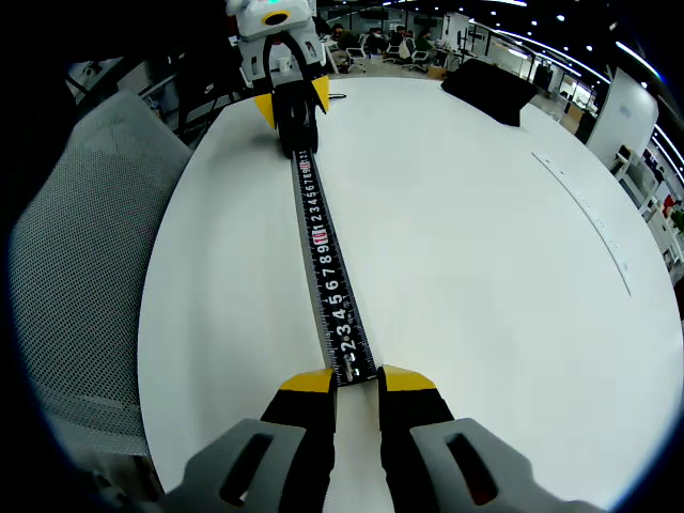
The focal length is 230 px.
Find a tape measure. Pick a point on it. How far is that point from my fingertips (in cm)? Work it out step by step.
Where the fingertips would meet: pixel (357, 366), depth: about 12.5 cm
Tape measure: pixel (338, 320), depth: about 13.2 cm
Forward = object depth - fingertip depth = 13.2 - 12.5 = 0.7 cm
Right of the fingertips: about -1.2 cm
Down from the fingertips: about -2.8 cm
Straight-line distance = sqrt(forward^2 + right^2 + down^2) = sqrt(0.7^2 + (-1.2)^2 + (-2.8)^2) = 3.1 cm
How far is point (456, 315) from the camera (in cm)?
14.2
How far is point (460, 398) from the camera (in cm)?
11.3
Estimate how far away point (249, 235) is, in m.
0.182
